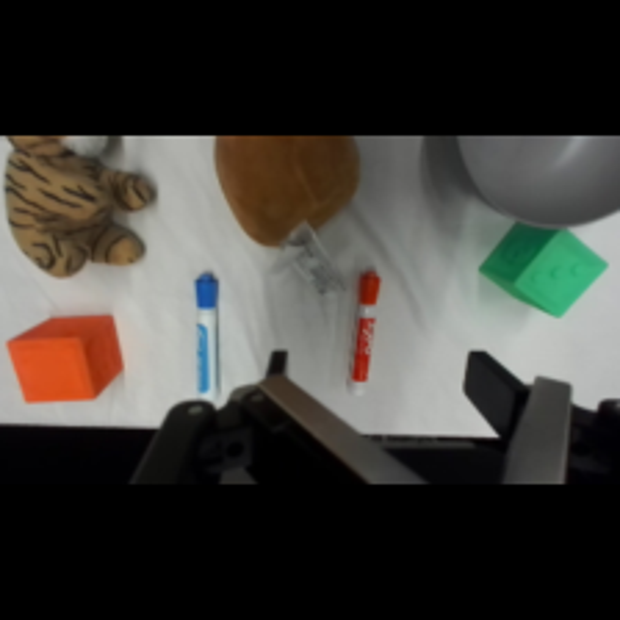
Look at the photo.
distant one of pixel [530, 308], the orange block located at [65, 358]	pixel [530, 308]
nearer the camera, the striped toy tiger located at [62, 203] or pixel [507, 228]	the striped toy tiger located at [62, 203]
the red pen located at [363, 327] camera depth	31.1 centimetres
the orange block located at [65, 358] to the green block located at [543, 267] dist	38.5 centimetres
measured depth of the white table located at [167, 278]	29.9 centimetres
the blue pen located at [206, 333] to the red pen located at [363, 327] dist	14.6 centimetres
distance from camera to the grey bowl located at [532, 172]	26.9 centimetres
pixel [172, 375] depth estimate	33.0 centimetres
